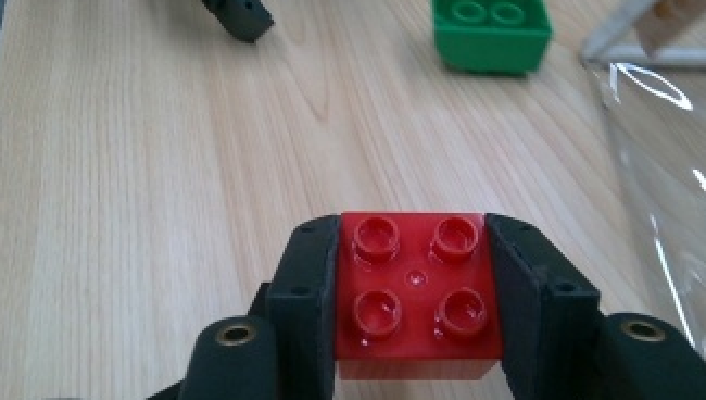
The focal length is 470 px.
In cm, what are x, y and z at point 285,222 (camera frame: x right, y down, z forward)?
(-2.2, 0.8, 16.0)

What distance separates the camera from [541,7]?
19.0 cm

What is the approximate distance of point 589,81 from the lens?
20.1cm

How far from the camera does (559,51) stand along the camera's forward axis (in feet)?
0.699

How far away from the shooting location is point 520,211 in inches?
6.41

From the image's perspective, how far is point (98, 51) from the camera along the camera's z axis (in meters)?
0.209

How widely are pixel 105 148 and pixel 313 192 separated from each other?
0.079m

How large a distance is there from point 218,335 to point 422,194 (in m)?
0.111

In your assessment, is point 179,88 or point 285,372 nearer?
point 285,372

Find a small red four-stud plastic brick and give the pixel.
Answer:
(415, 290)

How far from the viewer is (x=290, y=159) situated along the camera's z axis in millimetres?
176

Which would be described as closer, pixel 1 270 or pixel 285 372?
pixel 285 372

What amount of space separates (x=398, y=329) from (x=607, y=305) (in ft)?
0.298

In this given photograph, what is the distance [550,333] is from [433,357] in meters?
0.023

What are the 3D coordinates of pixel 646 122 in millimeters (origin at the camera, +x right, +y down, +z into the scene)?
(119, -31, 187)

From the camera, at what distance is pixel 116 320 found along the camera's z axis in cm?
14.0

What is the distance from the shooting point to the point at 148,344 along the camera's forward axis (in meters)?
0.136

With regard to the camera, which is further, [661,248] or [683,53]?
[683,53]
